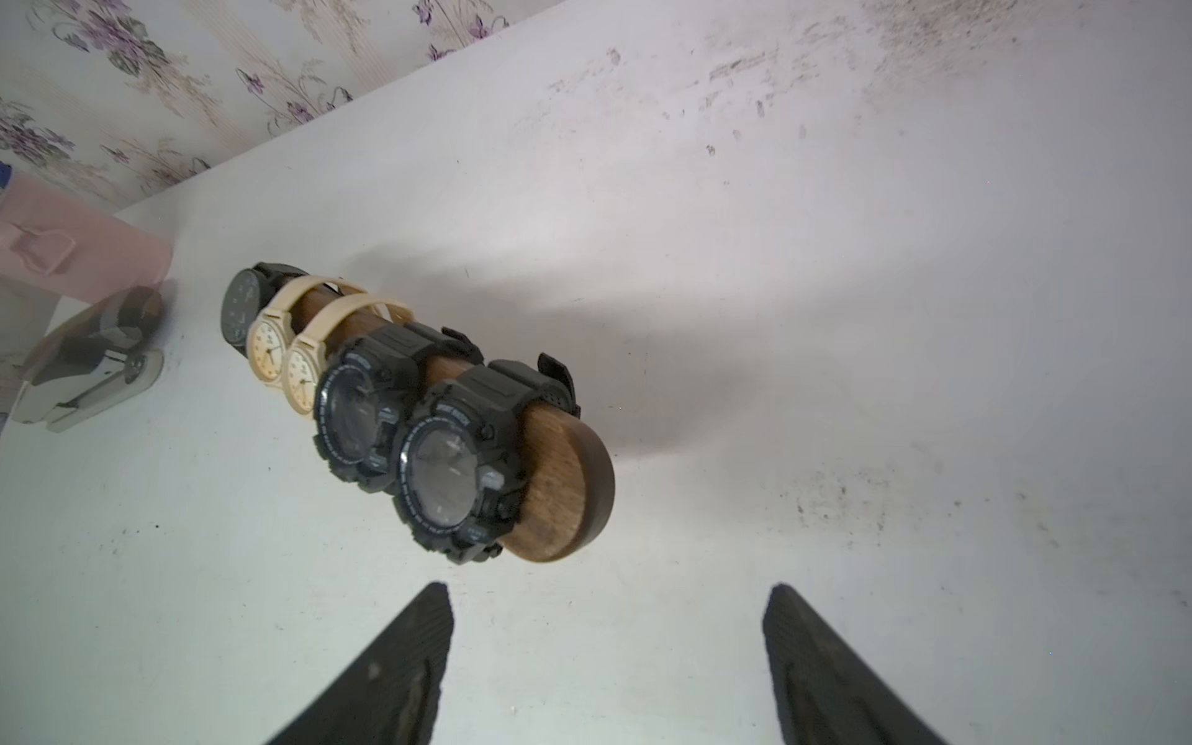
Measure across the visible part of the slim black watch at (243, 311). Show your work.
Real size ~ 5.1 cm
Opposite edges: (224, 338), (278, 263)
Size in the image = sqrt((278 - 224)**2 + (338 - 263)**2) = 92 px
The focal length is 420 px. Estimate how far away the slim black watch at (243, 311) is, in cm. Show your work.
Depth = focal length * real size / size in the image = 420 * 5.1 / 92 = 23.3 cm
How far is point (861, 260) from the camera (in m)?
0.218
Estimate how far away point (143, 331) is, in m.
0.414
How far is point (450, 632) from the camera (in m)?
0.098
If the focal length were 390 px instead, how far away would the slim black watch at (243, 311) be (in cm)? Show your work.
Depth = focal length * real size / size in the image = 390 * 5.1 / 92 = 21.6 cm
